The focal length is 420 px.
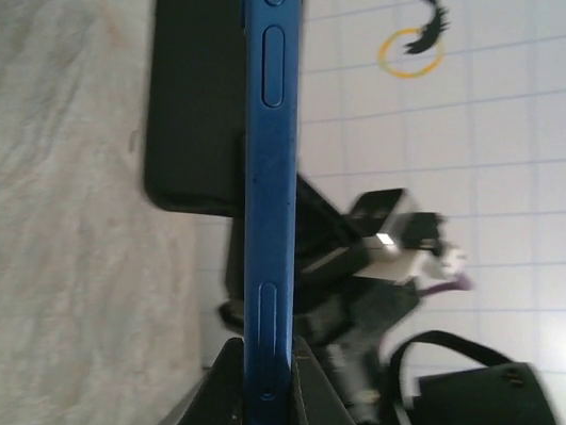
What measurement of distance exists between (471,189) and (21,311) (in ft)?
1.731

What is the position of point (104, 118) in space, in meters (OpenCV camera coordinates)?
(-0.158, -0.083, 0.362)

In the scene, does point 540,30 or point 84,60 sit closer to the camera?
point 84,60

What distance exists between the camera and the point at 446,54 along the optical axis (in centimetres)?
56.3

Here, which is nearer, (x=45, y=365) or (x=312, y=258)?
(x=312, y=258)

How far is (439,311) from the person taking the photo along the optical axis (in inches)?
22.84

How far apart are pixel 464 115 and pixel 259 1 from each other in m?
0.556

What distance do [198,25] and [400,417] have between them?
215 mm

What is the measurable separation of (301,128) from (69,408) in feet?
1.446

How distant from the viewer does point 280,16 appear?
0.234ft

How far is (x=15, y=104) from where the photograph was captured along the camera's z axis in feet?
0.867

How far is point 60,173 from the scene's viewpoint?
30.4 cm

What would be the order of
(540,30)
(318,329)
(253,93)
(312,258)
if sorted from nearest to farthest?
(253,93) < (318,329) < (312,258) < (540,30)

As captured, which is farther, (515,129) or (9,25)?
(515,129)

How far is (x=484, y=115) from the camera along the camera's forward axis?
55.9 centimetres

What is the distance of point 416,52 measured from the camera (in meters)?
0.569

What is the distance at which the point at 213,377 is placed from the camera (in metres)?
0.072

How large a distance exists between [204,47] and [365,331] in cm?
14.4

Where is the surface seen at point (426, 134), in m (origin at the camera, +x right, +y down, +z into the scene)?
(0.193, -0.104, 0.572)

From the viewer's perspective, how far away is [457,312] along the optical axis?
576 millimetres

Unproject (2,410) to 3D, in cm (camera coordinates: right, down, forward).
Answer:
(-17.3, 12.2, 24.4)

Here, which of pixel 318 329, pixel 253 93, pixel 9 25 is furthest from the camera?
pixel 9 25

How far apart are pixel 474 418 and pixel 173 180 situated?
0.179 metres
